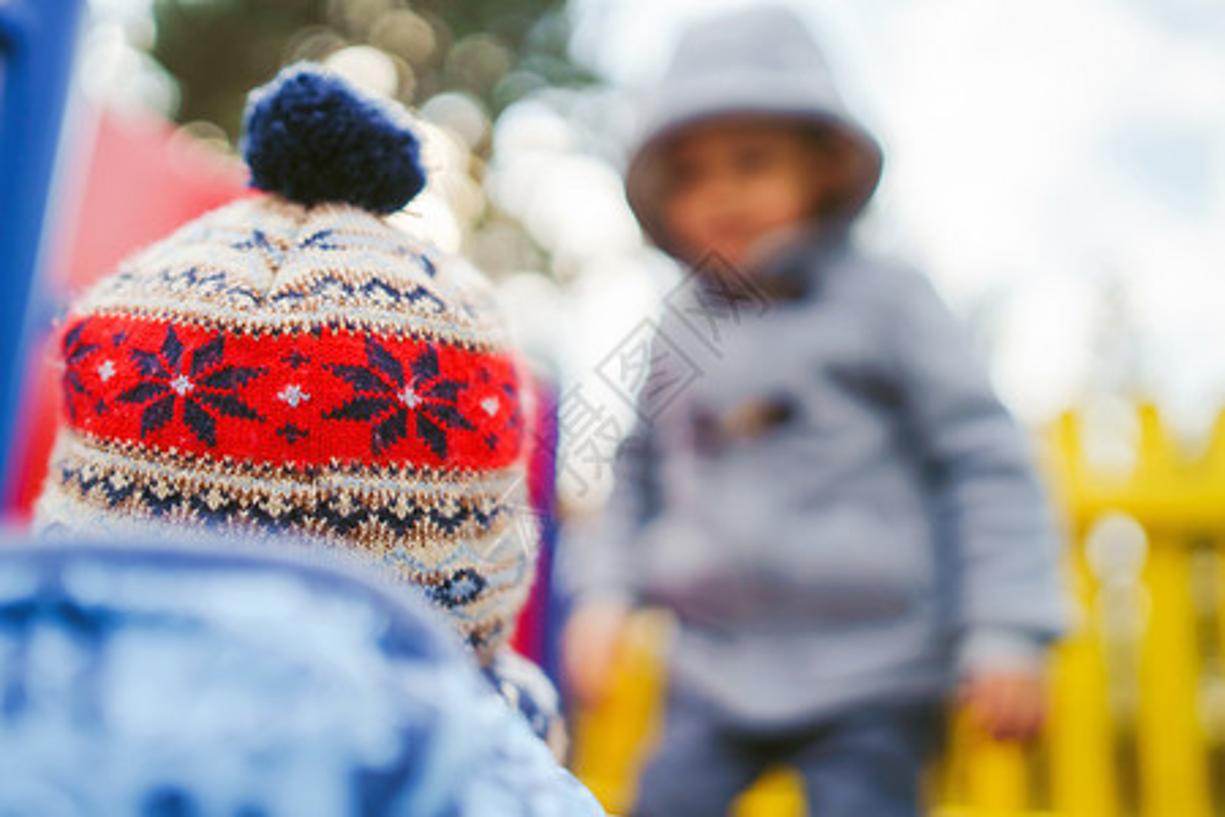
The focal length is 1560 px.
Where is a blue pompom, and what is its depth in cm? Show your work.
Pixel: (328, 142)
Edge pixels: (249, 110), (423, 183)
Apparent size = sqrt((423 - 249)^2 + (183 - 110)^2) = 189 px
Actual size ≈ 7.5 cm
Distance = focal length * actual size / apparent size = 1560 * 7.5 / 189 = 61.9 cm
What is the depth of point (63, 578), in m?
0.391
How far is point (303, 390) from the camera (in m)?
0.553
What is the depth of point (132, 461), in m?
0.560
